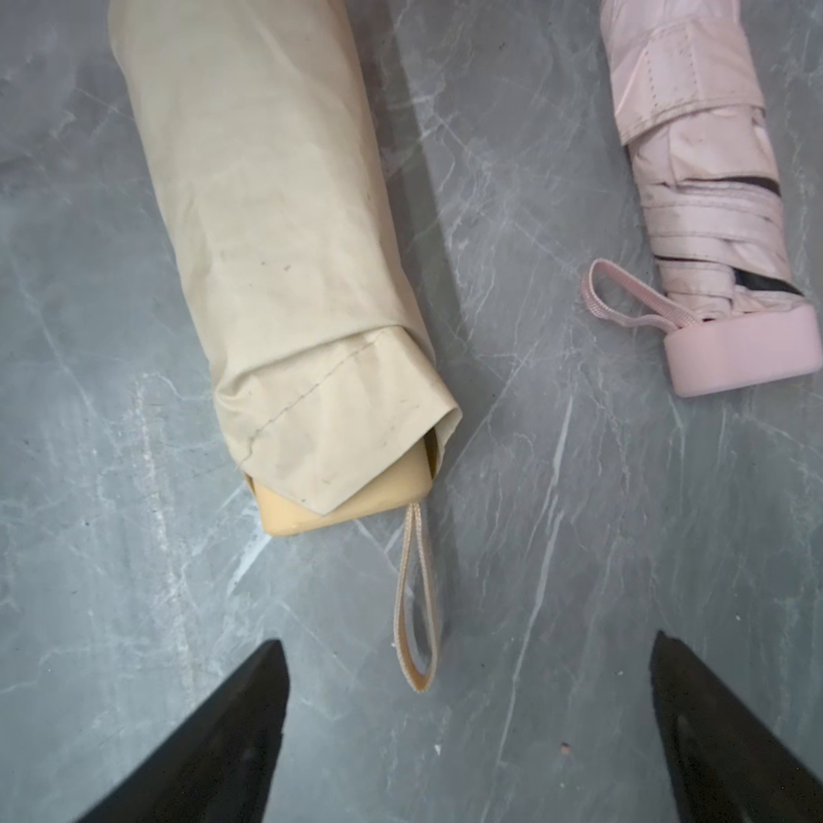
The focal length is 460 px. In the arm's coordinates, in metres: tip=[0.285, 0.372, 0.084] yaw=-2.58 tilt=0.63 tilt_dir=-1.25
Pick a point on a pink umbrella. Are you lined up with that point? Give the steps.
Pink umbrella: at (735, 315)
Spot straight below the gripper: (442, 586)
Offset right in the image ~ 0.101 m
Offset up in the image ~ 0.090 m
Image right, in the arm's axes = (cos(yaw), sin(yaw)) = (cos(-2.58), sin(-2.58)) = (-0.846, -0.533)
Image up, in the arm's axes = (-sin(yaw), cos(yaw)) = (0.533, -0.846)
Move = offset right * image right + offset up * image up = 0.101 * (-0.846, -0.533) + 0.090 * (0.533, -0.846) = (-0.037, -0.130) m
Target = tip + move = (0.285, 0.372) + (-0.037, -0.130) = (0.248, 0.242) m
Length of the move = sqrt((-0.037)**2 + (-0.130)**2) = 0.135 m
Lined up (within 0.02 m)? 0.135 >= 0.02, so no
